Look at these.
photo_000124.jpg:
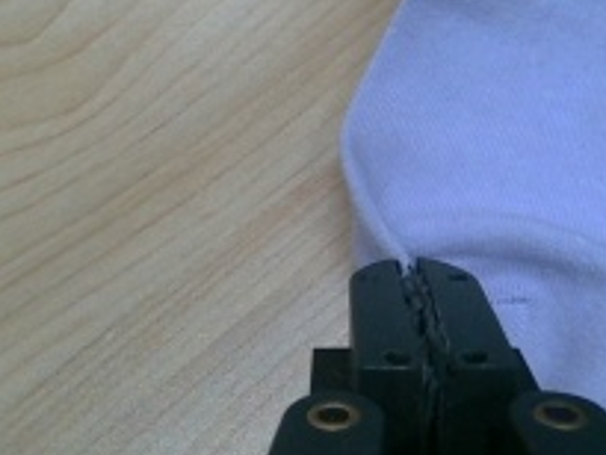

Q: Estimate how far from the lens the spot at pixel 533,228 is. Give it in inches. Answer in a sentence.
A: From where the picture was taken, the spot at pixel 533,228 is about 4.1 inches away.
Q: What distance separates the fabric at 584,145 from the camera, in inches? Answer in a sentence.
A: From the lens, the fabric at 584,145 is about 4.7 inches away.
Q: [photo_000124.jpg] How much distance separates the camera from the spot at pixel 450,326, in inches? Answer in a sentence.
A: Relative to the camera, the spot at pixel 450,326 sits at a depth of 3.1 inches.
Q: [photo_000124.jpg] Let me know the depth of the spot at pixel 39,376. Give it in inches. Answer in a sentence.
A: The range from the camera to the spot at pixel 39,376 is 4.5 inches.
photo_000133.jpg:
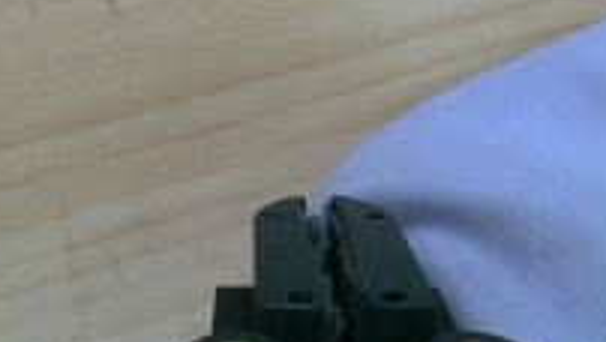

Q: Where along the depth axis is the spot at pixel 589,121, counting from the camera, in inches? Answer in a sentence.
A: The spot at pixel 589,121 sits 5.3 inches from the camera.
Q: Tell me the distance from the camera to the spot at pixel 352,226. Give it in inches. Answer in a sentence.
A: The estimated depth of the spot at pixel 352,226 from the camera is 3.7 inches.
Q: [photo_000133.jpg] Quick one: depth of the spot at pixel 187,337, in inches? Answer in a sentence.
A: The spot at pixel 187,337 appears at a camera distance of 5.1 inches.
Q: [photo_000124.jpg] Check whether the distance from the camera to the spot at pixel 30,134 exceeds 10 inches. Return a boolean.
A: False
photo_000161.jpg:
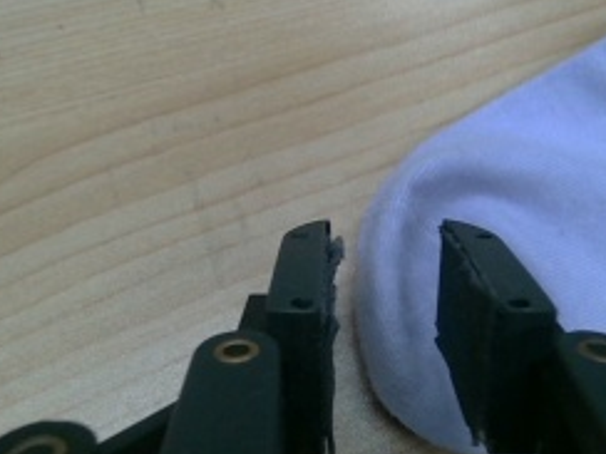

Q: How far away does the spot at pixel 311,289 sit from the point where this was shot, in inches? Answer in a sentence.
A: The z-distance from the camera to the spot at pixel 311,289 is 3.0 inches.
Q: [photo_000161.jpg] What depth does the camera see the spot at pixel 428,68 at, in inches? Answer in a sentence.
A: The camera sees the spot at pixel 428,68 at a depth of 6.0 inches.
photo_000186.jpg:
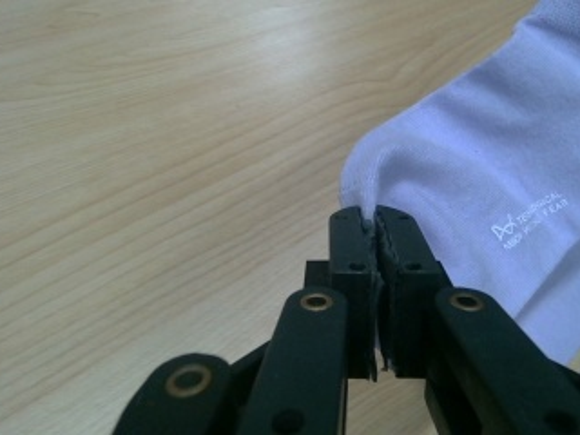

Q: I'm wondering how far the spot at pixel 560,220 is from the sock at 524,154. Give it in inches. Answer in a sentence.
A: Taking depth into account, the sock at 524,154 and the spot at pixel 560,220 are 1.1 inches apart.
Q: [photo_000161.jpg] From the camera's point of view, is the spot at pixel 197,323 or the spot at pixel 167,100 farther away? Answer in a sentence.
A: Given the spot at pixel 167,100 and the spot at pixel 197,323, the farther one from the lens is the spot at pixel 167,100.
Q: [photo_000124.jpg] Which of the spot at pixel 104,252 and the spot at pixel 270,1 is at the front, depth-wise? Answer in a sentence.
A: Between the spot at pixel 270,1 and the spot at pixel 104,252, the nearer to the camera turns out to be the spot at pixel 104,252.
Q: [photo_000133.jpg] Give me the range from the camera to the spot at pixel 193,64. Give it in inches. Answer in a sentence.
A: The range from the camera to the spot at pixel 193,64 is 6.5 inches.
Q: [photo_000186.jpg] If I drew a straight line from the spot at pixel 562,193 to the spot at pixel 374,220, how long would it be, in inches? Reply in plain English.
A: Straight-line distance, the spot at pixel 562,193 to the spot at pixel 374,220: 3.7 inches.
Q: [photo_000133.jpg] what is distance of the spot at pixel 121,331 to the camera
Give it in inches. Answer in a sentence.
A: The depth at the spot at pixel 121,331 is 5.1 inches.
